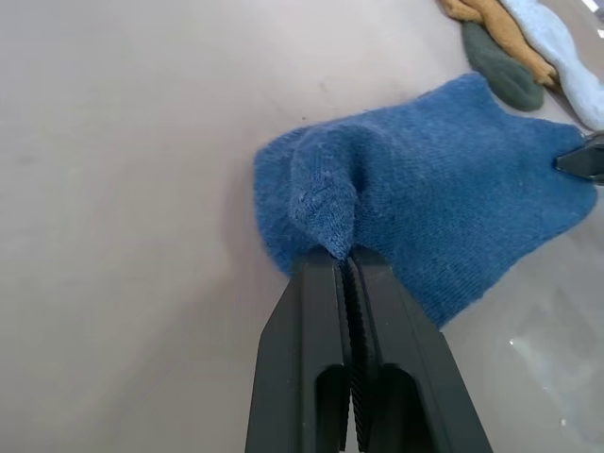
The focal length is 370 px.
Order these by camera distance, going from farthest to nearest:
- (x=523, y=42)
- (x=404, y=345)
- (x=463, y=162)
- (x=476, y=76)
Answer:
1. (x=523, y=42)
2. (x=476, y=76)
3. (x=463, y=162)
4. (x=404, y=345)

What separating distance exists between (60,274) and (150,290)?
0.022m

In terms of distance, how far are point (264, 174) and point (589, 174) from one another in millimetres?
175

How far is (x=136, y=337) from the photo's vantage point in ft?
0.306

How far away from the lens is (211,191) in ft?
0.403

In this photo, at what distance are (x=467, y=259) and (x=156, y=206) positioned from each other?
0.344 feet

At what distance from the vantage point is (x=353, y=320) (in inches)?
2.89

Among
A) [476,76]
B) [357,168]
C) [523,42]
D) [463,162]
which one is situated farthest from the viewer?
[523,42]

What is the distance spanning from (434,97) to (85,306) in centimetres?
16.6

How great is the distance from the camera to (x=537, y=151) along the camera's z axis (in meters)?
0.187

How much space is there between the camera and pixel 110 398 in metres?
0.085

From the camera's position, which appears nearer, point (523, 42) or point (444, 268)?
point (444, 268)

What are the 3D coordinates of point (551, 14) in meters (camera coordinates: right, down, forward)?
(0.222, -0.191, 0.328)

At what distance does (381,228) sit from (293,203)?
0.029 meters

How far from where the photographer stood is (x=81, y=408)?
0.271 feet

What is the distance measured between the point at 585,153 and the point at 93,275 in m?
0.226

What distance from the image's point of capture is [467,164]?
145 mm

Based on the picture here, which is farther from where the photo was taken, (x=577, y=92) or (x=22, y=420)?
(x=577, y=92)

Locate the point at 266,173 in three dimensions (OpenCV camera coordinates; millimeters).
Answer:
(-13, -17, 121)

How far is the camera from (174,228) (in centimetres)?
11.2

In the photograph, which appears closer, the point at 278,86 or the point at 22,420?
the point at 22,420

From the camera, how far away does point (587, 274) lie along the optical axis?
0.208 m

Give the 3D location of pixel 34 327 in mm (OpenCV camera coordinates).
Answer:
(-65, 24, 86)
